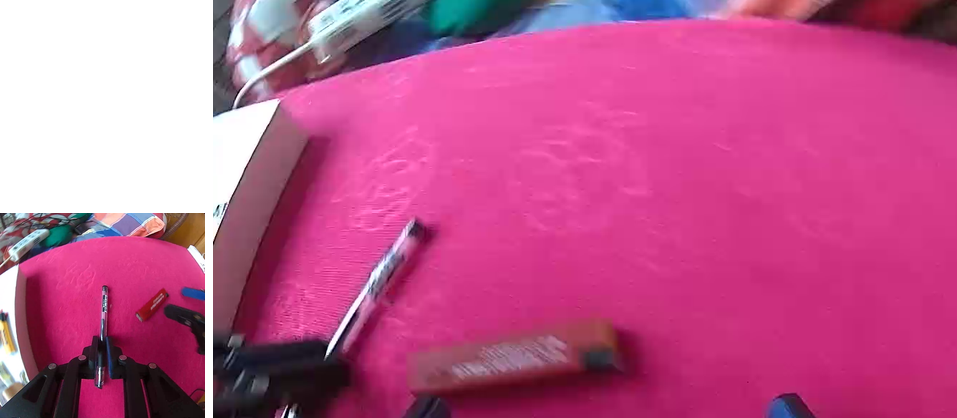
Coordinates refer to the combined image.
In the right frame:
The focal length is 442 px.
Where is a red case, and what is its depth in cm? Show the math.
Location: (515, 357)
Edges: (512, 336), (519, 386)
Size in pixels = √((519 - 512)² + (386 - 336)²) = 50 px
Real size ≈ 1.7 cm
Depth = focal length · real size / size in pixels = 442 · 1.7 / 50 = 15.0 cm
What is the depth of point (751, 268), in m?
0.154
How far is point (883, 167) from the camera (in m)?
0.156
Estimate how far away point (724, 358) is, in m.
0.144
